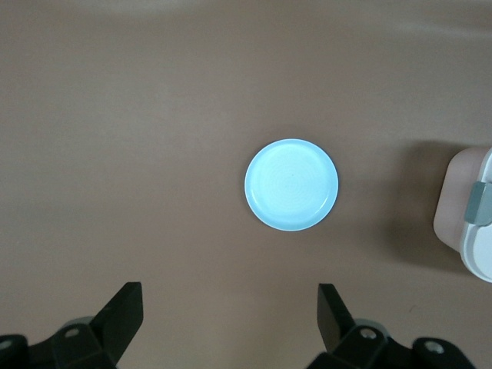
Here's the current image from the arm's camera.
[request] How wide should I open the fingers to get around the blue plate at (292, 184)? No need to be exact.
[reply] 19 cm or so.
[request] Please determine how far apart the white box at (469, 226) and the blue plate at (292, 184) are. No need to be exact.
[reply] That's roughly 30 cm.
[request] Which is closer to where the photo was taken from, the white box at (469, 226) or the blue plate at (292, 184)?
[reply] Going with the white box.
